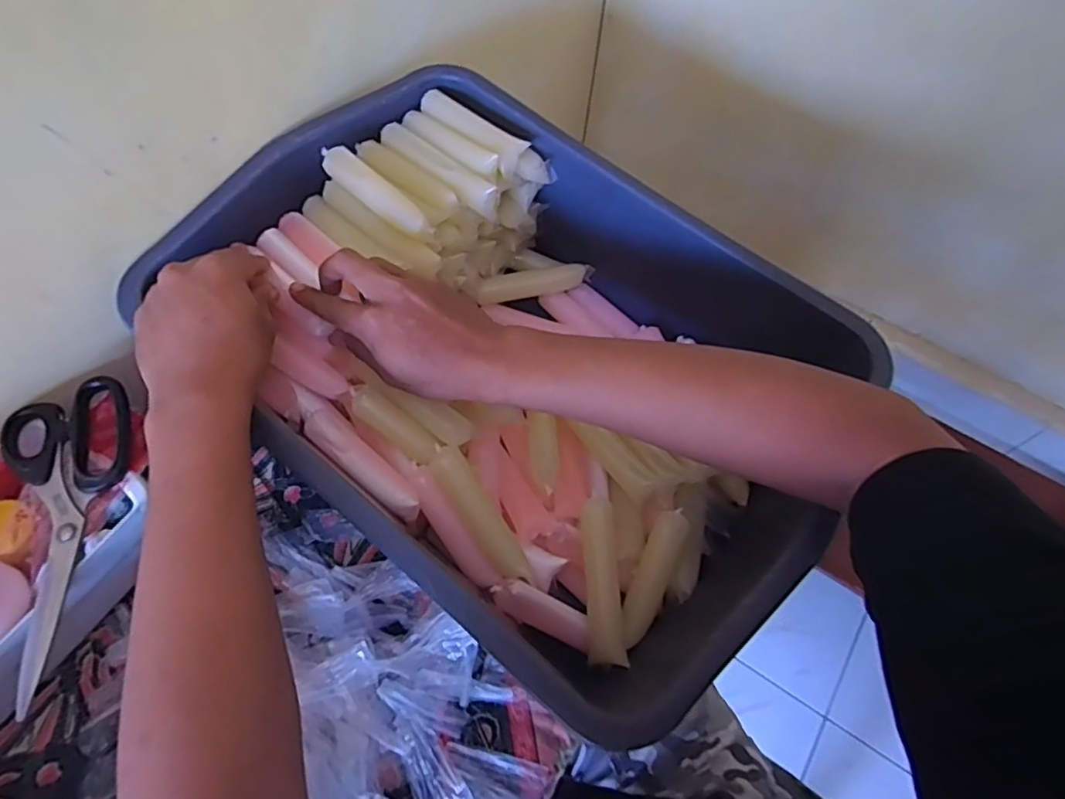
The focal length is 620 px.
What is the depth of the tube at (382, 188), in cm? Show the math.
Edge pixels: (323, 151), (431, 236)
True span ≈ 11.2 cm
Apparent span = √((431 - 323)² + (236 - 151)²) = 137 px
Depth = focal length × true span / apparent span = 620 × 11.2 / 137 = 50.7 cm
